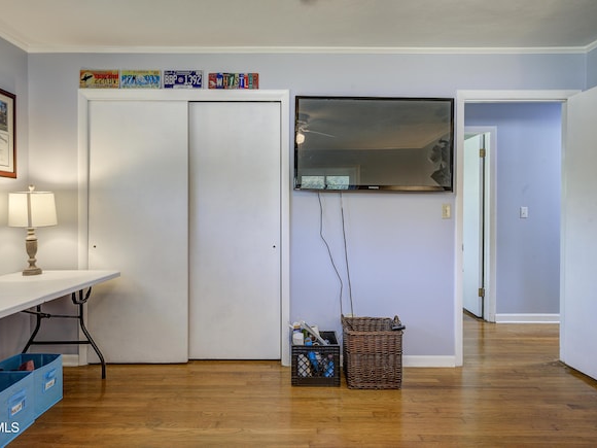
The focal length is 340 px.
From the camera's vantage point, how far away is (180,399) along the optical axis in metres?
2.04

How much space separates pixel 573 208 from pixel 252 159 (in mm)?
2386

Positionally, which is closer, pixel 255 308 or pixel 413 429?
pixel 413 429

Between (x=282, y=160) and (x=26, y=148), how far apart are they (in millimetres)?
1899

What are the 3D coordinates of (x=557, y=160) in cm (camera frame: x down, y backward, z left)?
(-67, -358, -272)

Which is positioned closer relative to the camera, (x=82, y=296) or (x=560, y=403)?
(x=560, y=403)

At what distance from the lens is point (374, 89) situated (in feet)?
8.21

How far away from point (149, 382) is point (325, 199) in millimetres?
1759

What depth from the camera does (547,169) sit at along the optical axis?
3.58 m

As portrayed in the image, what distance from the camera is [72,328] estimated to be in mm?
2491

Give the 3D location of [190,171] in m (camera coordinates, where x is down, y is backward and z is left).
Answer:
(-0.40, -2.56, 0.83)

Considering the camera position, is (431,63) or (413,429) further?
(431,63)

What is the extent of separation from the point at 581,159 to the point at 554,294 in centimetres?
178

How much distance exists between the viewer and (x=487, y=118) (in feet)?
11.6

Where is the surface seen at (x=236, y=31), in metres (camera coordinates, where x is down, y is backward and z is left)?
(-1.31, -2.27, 0.42)

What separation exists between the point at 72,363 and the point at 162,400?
0.97 meters

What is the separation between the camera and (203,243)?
2574 millimetres

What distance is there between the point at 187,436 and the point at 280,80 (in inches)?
91.9

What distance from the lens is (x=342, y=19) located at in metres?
2.13

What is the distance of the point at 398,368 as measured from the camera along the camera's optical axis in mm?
2199

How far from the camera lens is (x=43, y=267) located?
8.18ft
